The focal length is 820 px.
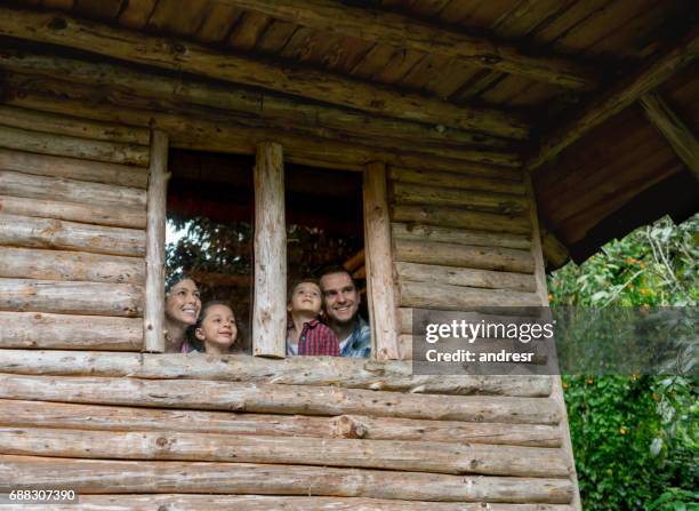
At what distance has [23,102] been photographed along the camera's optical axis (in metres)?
5.08

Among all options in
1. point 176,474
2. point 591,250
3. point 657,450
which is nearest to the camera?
point 176,474

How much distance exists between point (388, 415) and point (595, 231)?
2.92 meters

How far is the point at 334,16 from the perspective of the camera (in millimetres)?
4922

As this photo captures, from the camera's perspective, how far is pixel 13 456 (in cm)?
425

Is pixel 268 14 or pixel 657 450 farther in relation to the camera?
pixel 657 450

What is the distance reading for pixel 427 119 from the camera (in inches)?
237

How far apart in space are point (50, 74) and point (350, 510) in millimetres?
3232

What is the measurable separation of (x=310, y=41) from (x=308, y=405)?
2.33 metres

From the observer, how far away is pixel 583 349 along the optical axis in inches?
452

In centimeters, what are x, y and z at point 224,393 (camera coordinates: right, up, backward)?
(-73, -80, -474)

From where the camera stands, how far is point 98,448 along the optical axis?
173 inches

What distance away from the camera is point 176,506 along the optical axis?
4.39 meters

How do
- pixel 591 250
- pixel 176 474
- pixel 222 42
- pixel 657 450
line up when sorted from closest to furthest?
pixel 176 474 → pixel 222 42 → pixel 591 250 → pixel 657 450

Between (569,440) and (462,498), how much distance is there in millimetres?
985

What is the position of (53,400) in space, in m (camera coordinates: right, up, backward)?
(-1.61, -0.79, -4.44)

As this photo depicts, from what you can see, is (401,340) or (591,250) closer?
(401,340)

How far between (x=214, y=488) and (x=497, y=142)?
3444 millimetres

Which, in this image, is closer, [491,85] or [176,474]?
[176,474]

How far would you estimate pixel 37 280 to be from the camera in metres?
4.68

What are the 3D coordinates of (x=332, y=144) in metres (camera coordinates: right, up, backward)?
(-0.12, 0.79, -5.84)

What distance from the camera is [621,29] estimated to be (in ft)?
17.6

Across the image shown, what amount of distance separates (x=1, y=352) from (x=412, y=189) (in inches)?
117
